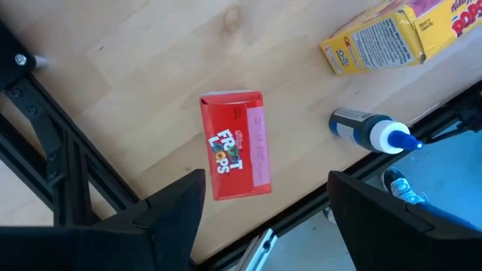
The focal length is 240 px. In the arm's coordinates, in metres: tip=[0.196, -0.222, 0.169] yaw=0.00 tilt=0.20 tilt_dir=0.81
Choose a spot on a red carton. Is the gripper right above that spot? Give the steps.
Red carton: at (235, 145)
Going straight down, the gripper lands at: (247, 149)
Offset right in the picture ≈ -0.008 m
Offset up in the picture ≈ 0.003 m
Picture right, in the arm's axes = (cos(yaw), sin(yaw)) = (cos(0.00), sin(0.00)) = (1.000, 0.000)
Picture up, in the arm's axes = (-sin(yaw), cos(yaw)) = (0.000, 1.000)
Move = offset right × picture right + offset up × picture up = -0.008 × (1.000, 0.000) + 0.003 × (0.000, 1.000) = (-0.008, 0.003) m
Goal = tip + move = (0.196, -0.222) + (-0.008, 0.003) = (0.188, -0.219) m
Distance to move = √((-0.008)² + 0.003²) = 0.009 m
Lined up (within 0.02 m)? 0.009 < 0.02, so yes
